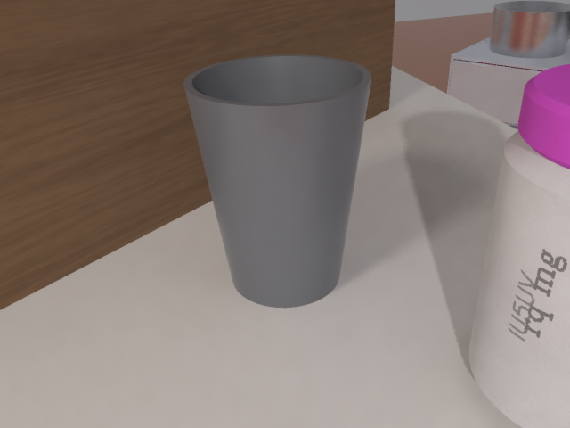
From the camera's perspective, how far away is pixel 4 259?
23.1 centimetres

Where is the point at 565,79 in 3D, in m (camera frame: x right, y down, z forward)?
(0.076, -0.036, 0.148)

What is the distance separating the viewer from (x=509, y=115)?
1.20 m

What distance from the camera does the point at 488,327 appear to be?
17.1 centimetres

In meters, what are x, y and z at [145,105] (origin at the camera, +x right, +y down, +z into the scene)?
(-0.067, -0.052, 0.264)

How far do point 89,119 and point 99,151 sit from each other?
1.6cm

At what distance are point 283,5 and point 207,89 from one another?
122mm

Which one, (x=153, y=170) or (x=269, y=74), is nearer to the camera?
(x=269, y=74)

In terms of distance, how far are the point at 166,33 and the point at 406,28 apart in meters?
4.87

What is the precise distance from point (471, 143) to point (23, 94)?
286 mm

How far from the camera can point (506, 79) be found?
1177mm

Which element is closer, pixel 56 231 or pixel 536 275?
pixel 536 275

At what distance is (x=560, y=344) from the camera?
0.15 m

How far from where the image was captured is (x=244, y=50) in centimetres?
30.4

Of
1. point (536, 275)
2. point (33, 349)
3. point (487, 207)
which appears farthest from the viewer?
point (487, 207)

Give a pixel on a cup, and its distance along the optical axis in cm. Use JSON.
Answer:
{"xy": [280, 168], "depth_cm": 19.1}

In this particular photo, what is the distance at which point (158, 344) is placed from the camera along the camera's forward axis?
0.21 metres

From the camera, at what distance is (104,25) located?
0.23 m
